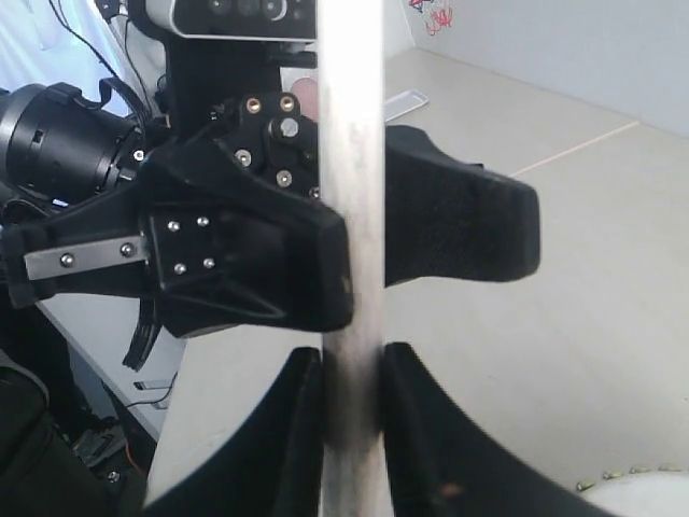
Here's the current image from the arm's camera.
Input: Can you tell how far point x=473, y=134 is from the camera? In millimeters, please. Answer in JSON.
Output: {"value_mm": 968}
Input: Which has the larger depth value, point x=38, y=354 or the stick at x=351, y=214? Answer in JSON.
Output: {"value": "point x=38, y=354"}
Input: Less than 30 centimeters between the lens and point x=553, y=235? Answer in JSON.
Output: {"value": false}
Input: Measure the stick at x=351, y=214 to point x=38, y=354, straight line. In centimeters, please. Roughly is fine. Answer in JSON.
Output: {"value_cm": 174}
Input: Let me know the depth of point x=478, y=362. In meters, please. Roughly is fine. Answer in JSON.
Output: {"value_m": 0.48}
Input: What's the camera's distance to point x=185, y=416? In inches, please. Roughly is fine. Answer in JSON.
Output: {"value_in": 23}
